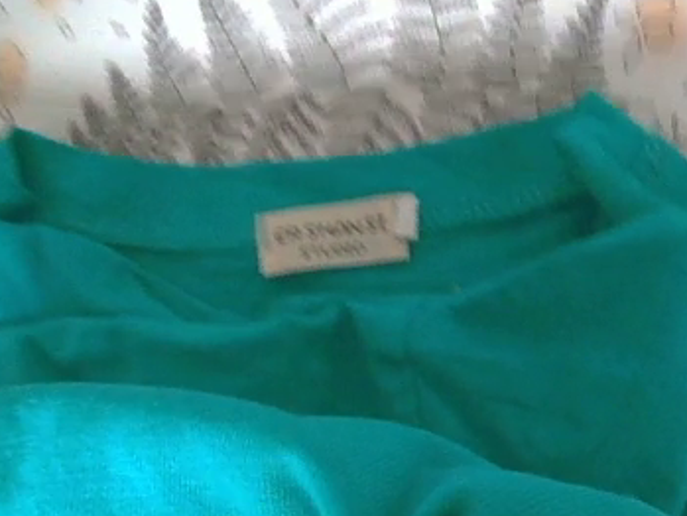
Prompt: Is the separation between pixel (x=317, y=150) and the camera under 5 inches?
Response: Nope

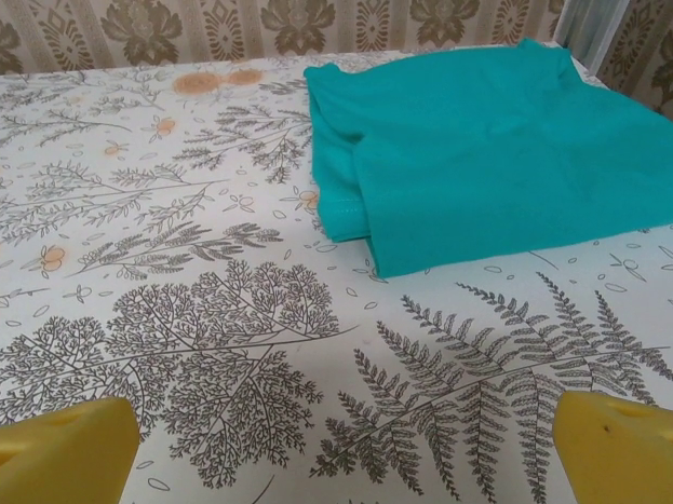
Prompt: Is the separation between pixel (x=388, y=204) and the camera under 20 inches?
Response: Yep

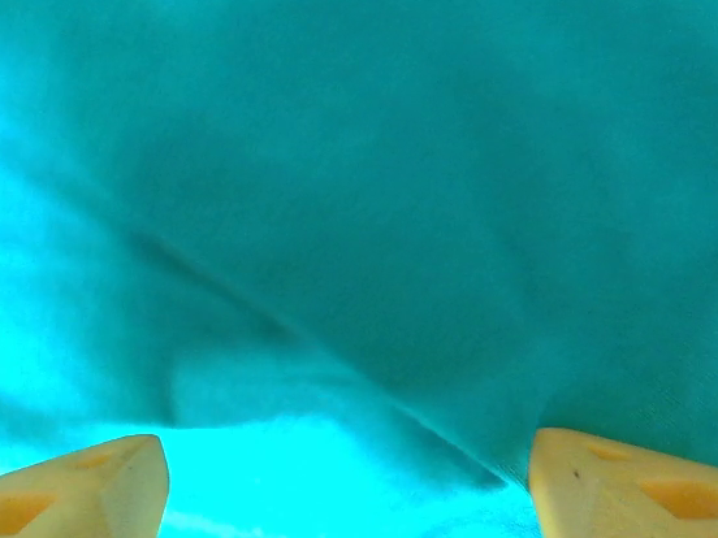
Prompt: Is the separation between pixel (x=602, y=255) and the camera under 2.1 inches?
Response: Nope

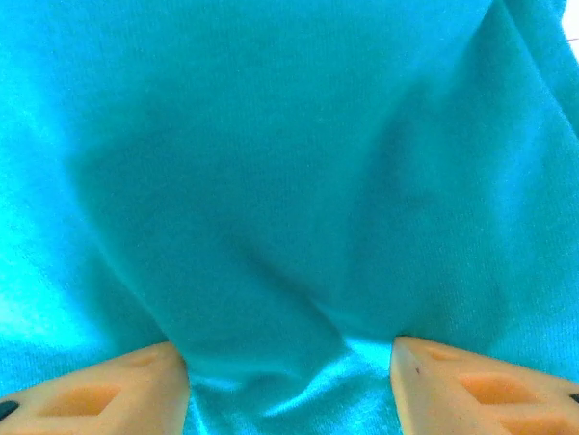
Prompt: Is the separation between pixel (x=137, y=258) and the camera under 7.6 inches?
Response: Yep

